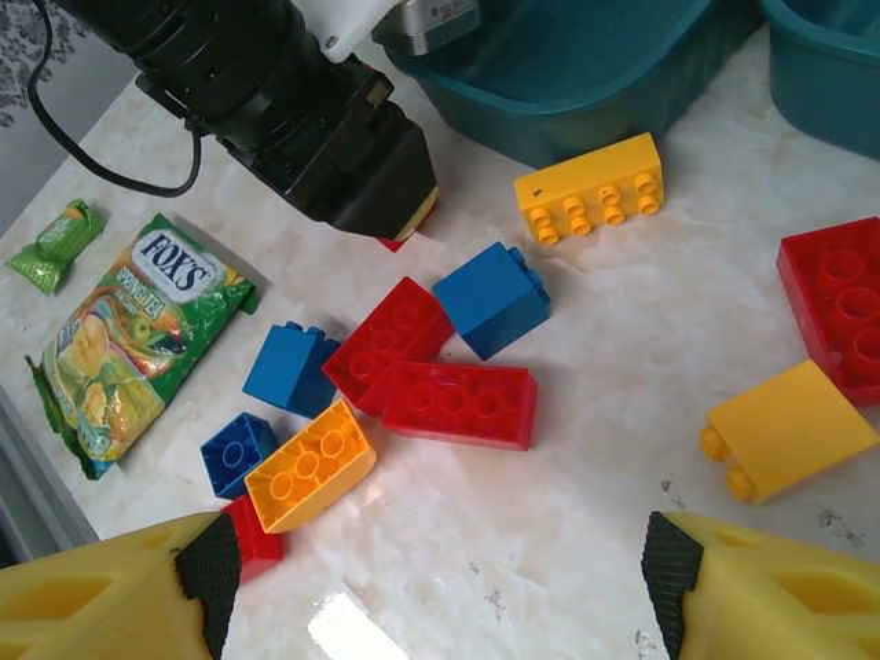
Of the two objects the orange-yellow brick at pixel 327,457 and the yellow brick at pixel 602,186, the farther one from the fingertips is the yellow brick.
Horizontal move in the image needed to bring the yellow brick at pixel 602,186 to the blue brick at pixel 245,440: left.
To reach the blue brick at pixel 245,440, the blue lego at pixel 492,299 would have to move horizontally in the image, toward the left.
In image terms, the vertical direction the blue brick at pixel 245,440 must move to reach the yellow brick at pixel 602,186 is up.
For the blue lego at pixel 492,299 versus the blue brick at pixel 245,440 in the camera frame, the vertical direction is up.
